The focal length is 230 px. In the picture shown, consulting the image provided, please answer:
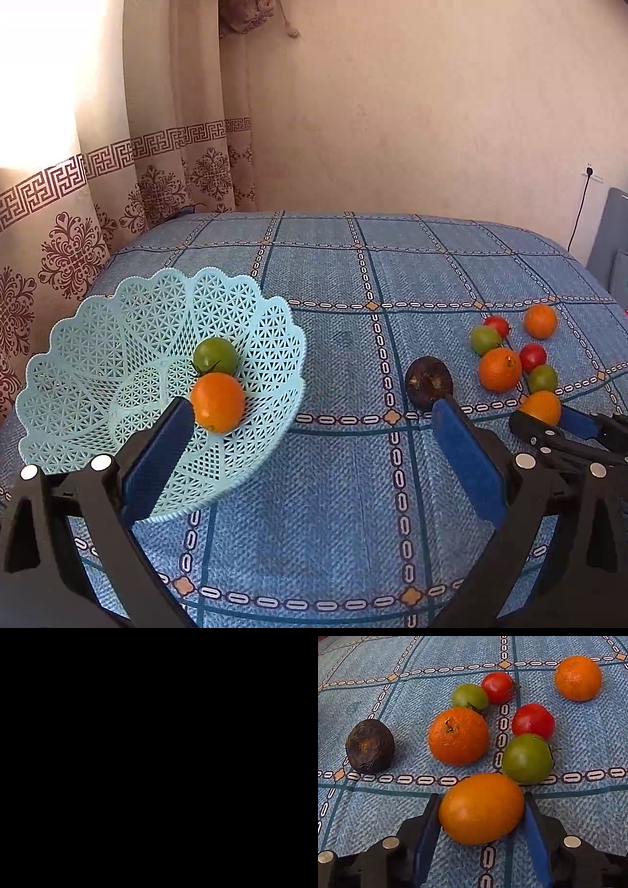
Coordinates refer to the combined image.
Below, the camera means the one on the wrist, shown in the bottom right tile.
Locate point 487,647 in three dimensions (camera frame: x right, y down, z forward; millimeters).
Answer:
(16, -127, 232)

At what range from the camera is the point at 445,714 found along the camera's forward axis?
13.8 centimetres

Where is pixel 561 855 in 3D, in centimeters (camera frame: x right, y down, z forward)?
(3.2, 3.5, 7.5)

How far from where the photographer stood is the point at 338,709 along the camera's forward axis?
218 millimetres

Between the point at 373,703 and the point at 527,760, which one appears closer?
the point at 527,760

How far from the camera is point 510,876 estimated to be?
10.7 cm

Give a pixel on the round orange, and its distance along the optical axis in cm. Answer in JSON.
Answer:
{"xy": [458, 735], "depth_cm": 13.1}

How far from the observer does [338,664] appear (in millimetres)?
280

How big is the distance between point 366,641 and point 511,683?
292mm

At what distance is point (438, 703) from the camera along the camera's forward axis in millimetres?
194

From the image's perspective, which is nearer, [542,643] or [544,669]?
[544,669]

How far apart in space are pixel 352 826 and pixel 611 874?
149mm

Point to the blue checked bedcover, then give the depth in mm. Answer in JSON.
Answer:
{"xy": [613, 726], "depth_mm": 143}

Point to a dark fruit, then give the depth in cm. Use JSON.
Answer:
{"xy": [370, 746], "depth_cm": 15.0}

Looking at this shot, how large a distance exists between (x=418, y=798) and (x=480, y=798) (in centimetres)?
5.6

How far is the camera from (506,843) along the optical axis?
0.118m

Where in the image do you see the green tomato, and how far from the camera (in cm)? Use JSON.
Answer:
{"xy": [527, 758], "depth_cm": 12.0}

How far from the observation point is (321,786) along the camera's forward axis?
0.162 metres

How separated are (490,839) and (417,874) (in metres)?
0.044

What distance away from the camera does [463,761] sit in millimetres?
139

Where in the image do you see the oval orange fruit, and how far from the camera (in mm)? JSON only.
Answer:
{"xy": [482, 808], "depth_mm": 102}

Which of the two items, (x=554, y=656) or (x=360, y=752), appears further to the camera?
(x=554, y=656)
